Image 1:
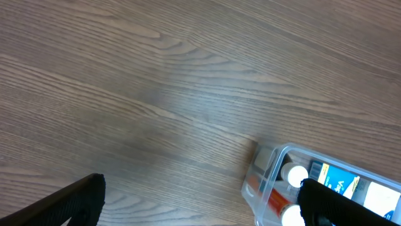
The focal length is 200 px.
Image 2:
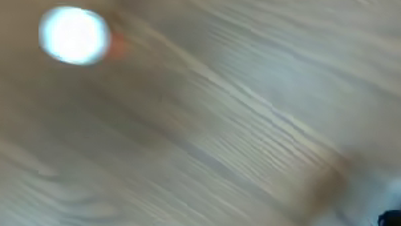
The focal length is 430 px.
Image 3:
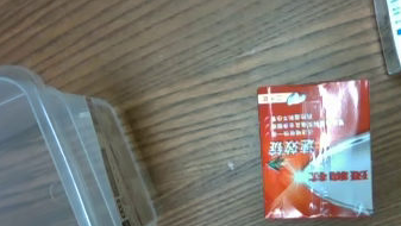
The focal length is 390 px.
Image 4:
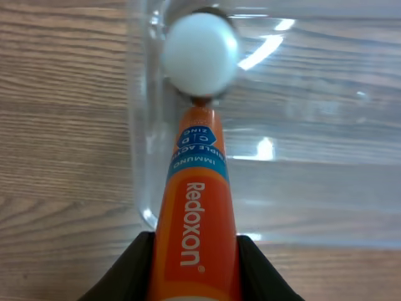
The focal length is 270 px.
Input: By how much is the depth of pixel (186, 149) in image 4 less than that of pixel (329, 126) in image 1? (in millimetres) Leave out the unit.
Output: 287
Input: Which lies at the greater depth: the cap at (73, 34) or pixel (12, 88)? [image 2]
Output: pixel (12, 88)
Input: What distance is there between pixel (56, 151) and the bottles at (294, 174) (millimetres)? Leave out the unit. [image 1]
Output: 366
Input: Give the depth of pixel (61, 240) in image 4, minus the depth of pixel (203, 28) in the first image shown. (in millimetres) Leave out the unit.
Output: -100
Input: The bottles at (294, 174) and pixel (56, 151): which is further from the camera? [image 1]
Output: pixel (56, 151)
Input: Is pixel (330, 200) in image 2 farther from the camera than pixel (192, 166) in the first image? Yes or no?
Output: Yes
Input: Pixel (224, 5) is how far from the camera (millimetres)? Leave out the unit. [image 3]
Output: 285
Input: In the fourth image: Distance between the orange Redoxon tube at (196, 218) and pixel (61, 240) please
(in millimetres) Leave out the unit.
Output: 234
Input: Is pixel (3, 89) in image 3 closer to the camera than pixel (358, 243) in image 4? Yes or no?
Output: Yes
